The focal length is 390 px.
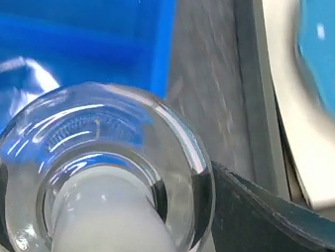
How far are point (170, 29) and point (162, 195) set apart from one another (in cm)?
16.4

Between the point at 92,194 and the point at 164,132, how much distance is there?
1.87 inches

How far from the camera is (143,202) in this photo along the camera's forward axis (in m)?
0.092

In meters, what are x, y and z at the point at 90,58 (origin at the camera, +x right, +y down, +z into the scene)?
(-0.063, -0.054, 0.309)

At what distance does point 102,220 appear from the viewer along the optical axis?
0.258 feet

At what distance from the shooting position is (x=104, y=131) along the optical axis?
0.409 feet

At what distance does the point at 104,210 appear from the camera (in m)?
0.082

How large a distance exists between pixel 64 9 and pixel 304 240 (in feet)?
0.978

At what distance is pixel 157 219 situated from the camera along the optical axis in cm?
8.5

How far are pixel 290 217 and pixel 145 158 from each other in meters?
0.048

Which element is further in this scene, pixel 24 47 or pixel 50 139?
pixel 24 47

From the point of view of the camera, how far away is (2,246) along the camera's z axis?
0.395 ft

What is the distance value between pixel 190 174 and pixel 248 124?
0.787ft

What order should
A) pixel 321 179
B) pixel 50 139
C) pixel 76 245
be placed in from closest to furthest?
pixel 76 245 < pixel 50 139 < pixel 321 179

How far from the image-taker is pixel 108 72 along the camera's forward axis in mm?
327

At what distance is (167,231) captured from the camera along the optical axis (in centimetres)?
8.4

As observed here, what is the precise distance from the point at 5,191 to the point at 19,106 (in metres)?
0.200

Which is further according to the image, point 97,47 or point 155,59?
point 97,47

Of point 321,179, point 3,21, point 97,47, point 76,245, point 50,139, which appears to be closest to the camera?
point 76,245

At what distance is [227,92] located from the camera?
370 mm

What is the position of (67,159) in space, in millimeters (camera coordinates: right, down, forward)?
(-31, 10, 118)

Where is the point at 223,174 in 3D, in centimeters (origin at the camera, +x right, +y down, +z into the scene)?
(1.8, 1.6, 13.4)

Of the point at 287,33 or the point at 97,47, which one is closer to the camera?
the point at 97,47
